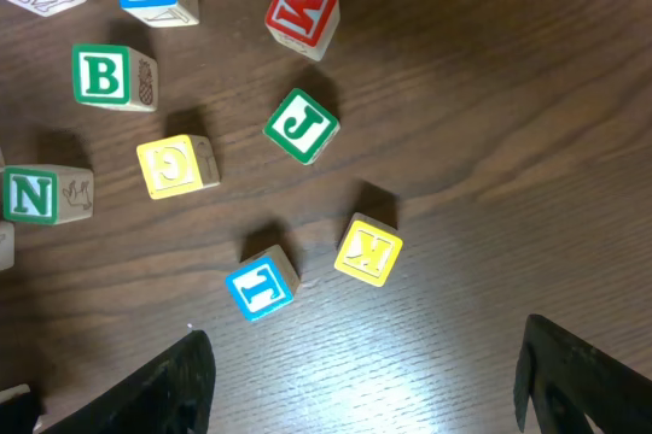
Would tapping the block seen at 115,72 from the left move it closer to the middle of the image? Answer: yes
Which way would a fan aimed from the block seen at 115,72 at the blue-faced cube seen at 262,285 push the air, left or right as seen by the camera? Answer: right
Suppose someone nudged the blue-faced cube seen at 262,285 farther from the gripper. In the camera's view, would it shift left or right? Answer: left
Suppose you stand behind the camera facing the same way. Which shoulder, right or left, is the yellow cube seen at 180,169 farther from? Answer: right
